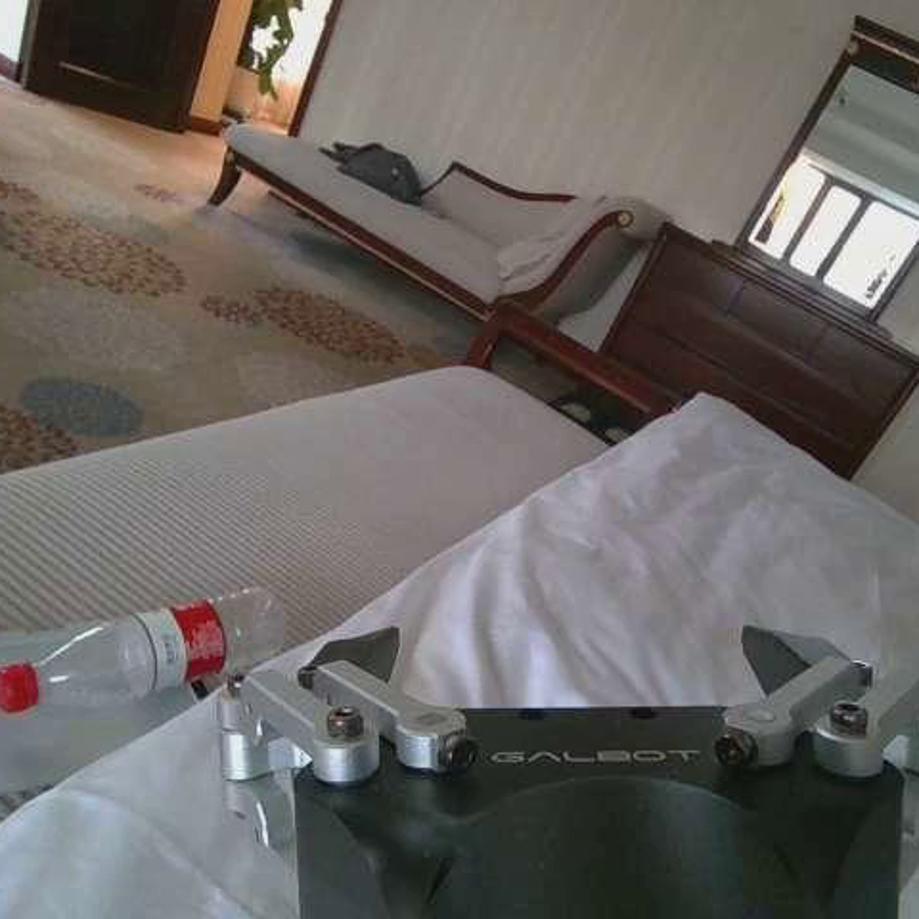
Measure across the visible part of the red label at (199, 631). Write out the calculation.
Physical size ≈ 5.7 cm
Opposite edges: (194, 603), (207, 672)
Apparent size = sqrt((207 - 194)^2 + (672 - 603)^2) = 70 px
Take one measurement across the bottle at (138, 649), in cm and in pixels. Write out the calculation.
Physical size ≈ 6.1 cm
Opposite edges: (130, 615), (148, 693)
Apparent size = sqrt((148 - 130)^2 + (693 - 615)^2) = 80 px
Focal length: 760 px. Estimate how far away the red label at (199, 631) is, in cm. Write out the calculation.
Distance = focal length * physical size / apparent size = 760 * 5.7 / 70 = 61.9 cm
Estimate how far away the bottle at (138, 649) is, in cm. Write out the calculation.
Distance = focal length * physical size / apparent size = 760 * 6.1 / 80 = 58.0 cm
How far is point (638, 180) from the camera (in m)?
3.502
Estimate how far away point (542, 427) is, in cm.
157.8
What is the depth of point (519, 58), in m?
3.570
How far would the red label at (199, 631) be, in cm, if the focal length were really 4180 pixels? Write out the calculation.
Distance = focal length * physical size / apparent size = 4180 * 5.7 / 70 = 340.4 cm
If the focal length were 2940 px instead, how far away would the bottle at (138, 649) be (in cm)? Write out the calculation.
Distance = focal length * physical size / apparent size = 2940 * 6.1 / 80 = 224.2 cm
